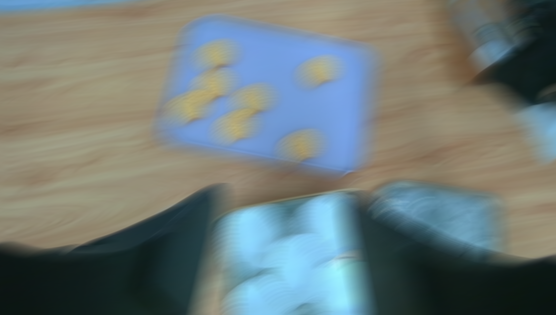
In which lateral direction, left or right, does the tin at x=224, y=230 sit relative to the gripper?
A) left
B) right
A
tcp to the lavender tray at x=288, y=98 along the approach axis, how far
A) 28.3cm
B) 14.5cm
A
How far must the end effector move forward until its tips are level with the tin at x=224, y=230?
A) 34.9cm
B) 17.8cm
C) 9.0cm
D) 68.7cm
C
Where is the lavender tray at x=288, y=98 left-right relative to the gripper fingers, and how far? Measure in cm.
right: 0.5cm
